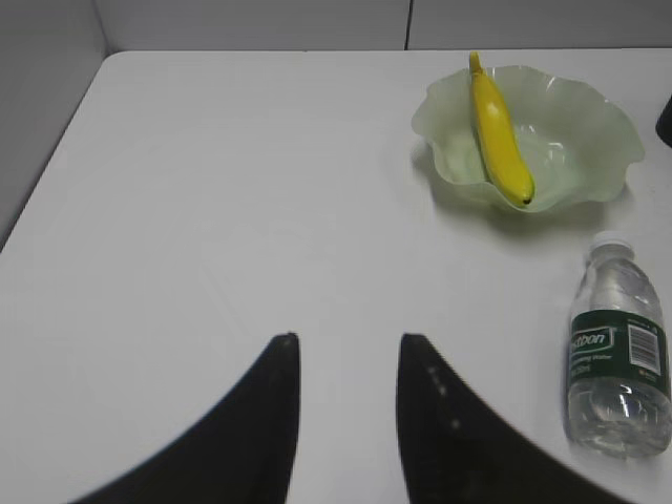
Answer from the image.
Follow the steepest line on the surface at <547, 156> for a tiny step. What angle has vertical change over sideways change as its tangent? 2 degrees.
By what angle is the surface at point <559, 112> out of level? 58 degrees.
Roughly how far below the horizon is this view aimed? 50 degrees.
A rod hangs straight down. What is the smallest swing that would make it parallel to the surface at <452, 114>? 30 degrees.
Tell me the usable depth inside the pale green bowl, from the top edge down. 0.051 meters.
